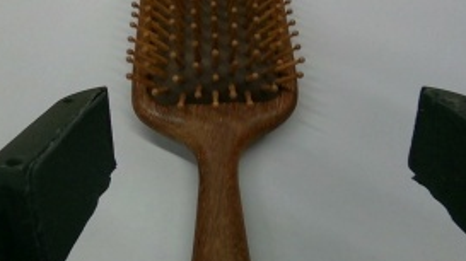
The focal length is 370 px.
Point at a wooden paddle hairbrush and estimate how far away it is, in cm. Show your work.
Location: (214, 75)
Edges: (133, 107), (294, 107)
Apparent span = 294 - 133 = 161 px
Physical span ≈ 7.7 cm
Distance from the camera = focal length * physical span / apparent span = 370 * 7.7 / 161 = 17.7 cm
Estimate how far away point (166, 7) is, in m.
0.21
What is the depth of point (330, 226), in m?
0.16
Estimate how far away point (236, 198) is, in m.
0.16
